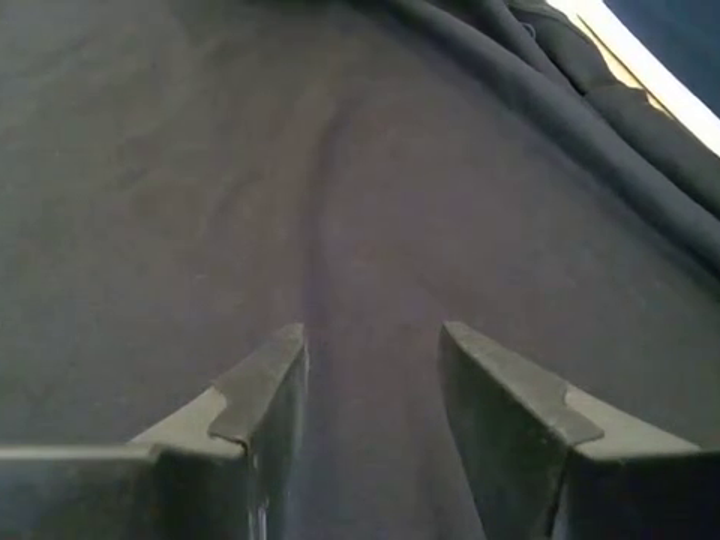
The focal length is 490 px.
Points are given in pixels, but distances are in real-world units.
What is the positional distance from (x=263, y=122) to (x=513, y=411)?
0.169 meters

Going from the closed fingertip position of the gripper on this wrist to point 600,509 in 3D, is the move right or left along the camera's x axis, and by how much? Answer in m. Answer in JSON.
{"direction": "right", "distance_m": 0.025}

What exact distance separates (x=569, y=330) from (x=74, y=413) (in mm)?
178

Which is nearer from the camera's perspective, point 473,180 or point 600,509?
point 600,509

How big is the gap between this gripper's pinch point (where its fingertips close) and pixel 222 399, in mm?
47

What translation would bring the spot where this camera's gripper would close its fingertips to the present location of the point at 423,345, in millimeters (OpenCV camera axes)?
(19, 8, 64)

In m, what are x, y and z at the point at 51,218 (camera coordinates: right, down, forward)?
(-0.101, -0.017, 0.152)

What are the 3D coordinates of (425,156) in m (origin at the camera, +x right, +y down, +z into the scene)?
(0.030, -0.052, 0.228)

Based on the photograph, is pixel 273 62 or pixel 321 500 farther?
pixel 273 62

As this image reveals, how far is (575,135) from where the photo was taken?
26.7 cm

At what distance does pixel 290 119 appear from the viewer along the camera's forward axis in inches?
8.33

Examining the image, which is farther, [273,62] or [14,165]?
[273,62]

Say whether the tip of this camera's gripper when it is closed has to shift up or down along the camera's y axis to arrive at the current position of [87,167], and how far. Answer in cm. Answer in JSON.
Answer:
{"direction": "up", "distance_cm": 5.5}

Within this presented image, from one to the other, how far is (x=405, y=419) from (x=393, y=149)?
122mm

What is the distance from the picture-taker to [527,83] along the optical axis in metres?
0.276

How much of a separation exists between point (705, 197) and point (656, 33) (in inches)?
5.12

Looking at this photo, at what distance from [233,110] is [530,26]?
213mm

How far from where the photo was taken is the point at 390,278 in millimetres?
185

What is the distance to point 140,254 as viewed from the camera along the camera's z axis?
0.513ft

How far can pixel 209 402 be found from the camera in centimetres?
6.7

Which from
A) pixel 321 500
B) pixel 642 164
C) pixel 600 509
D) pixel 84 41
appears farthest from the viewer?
pixel 642 164

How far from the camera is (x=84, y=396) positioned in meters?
0.130

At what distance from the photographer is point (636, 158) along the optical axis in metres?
0.264

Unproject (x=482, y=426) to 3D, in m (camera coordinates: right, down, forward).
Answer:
(0.021, 0.028, 0.087)

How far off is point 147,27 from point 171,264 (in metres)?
0.126

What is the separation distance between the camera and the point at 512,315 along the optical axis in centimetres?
19.4

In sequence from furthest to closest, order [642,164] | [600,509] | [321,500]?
[642,164]
[321,500]
[600,509]
